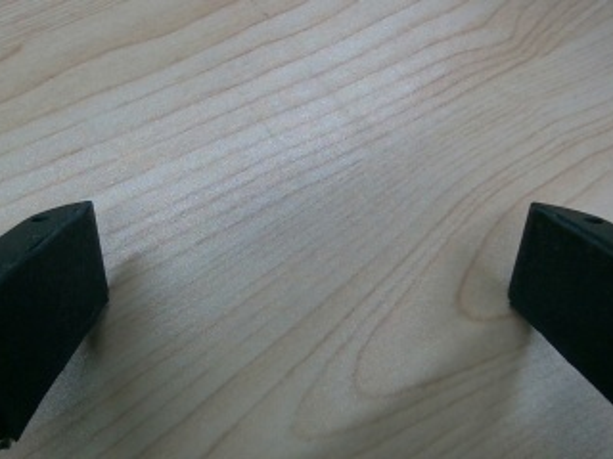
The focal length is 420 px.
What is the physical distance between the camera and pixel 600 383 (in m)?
0.07

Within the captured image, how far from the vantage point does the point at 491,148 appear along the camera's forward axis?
0.12m

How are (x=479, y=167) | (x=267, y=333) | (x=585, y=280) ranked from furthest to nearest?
(x=479, y=167) > (x=267, y=333) > (x=585, y=280)

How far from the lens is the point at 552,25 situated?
0.443ft

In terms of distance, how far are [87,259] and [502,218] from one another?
97 millimetres

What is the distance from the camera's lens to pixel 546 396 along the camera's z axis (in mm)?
93

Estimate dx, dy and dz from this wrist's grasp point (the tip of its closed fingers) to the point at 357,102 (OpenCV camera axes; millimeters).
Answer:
(12, -38, 6)

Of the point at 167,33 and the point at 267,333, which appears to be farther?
the point at 167,33

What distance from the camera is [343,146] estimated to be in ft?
0.37

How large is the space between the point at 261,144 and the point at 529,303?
0.07 meters

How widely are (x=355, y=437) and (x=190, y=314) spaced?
0.04m

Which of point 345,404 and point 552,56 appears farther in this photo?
point 552,56

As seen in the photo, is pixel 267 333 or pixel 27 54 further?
pixel 27 54

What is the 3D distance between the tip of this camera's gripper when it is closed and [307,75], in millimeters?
47

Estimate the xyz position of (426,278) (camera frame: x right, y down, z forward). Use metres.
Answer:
(0.028, 0.012, 0.101)

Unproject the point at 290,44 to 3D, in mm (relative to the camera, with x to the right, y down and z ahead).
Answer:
(-5, -55, 124)

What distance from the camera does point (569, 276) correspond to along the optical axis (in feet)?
0.24

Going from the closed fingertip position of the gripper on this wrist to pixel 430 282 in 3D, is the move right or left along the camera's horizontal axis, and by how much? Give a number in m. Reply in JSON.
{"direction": "right", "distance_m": 0.027}

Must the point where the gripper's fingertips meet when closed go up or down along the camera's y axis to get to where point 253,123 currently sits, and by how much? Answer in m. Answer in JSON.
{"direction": "up", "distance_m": 0.031}

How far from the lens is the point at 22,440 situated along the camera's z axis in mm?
80

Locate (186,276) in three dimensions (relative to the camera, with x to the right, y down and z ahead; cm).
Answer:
(-2.8, 1.1, 9.6)

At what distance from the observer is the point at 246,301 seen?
0.312 ft

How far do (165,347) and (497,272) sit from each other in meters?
0.08

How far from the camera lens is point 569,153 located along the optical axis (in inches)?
4.62

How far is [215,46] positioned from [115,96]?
0.03 meters

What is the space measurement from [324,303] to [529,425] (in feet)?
0.16

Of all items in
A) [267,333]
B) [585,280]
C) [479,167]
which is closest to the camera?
[585,280]
